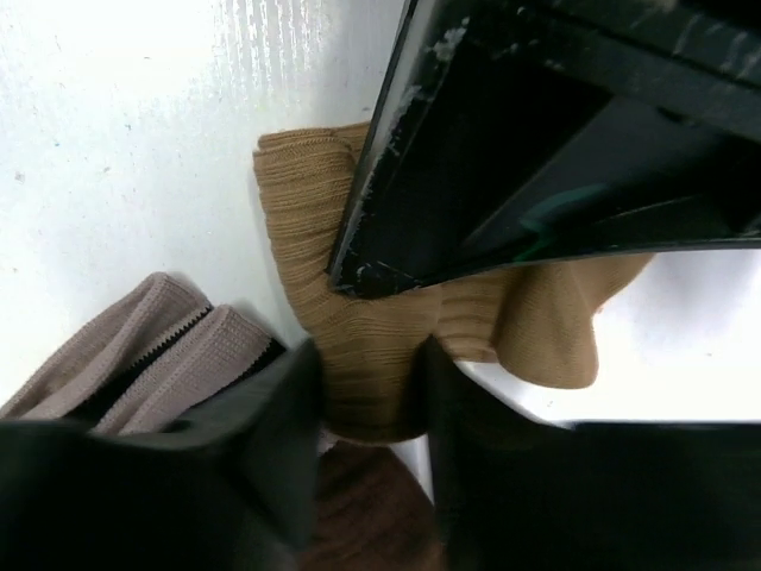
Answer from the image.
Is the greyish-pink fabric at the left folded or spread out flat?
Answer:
It is folded over in layers.
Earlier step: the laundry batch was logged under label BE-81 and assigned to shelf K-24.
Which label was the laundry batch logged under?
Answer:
BE-81
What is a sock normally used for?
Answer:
It is worn on the foot to keep it warm and comfortable inside a shoe.
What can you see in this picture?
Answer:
A tan ribbed sock between gripper fingers, a greyish-pink folded fabric item, a dark brown fabric item and a black plastic object, on a white surface.
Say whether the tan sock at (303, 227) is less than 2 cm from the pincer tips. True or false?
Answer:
false
